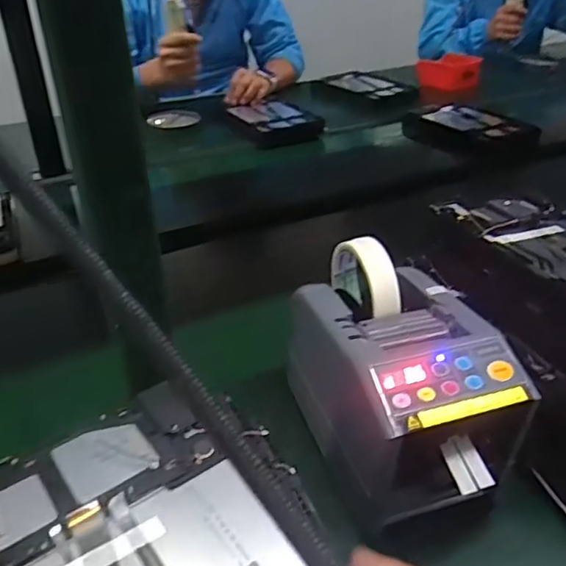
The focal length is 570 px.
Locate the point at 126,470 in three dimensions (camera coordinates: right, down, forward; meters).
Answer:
(-0.075, 0.090, 0.273)

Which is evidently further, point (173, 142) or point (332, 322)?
point (173, 142)

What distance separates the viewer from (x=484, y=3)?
5.601 feet

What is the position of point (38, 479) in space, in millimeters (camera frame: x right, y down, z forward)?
(-116, 93, 272)

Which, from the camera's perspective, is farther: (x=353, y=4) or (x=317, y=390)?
(x=353, y=4)

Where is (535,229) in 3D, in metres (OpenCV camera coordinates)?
(0.229, -0.048, 0.520)

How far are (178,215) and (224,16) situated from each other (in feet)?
1.725

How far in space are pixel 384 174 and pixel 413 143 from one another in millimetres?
109

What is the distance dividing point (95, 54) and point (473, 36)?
1622 mm

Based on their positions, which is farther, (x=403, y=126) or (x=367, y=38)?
(x=367, y=38)

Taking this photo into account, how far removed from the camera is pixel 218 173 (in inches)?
58.51

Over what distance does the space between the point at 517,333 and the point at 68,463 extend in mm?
360

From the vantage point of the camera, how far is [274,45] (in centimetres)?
156.2

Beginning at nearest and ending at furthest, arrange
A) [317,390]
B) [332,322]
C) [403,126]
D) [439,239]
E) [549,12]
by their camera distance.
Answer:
[332,322], [317,390], [439,239], [403,126], [549,12]

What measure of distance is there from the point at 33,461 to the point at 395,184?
1.199m

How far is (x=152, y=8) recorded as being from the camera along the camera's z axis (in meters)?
1.347

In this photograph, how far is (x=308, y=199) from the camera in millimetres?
1485

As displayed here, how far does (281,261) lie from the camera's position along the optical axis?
1.555 m

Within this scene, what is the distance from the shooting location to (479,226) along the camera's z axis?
0.508m

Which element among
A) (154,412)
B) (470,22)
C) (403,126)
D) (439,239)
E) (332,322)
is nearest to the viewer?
(154,412)

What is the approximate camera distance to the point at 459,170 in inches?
49.45

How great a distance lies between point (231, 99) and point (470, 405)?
1106 mm

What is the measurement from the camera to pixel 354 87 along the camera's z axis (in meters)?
1.454
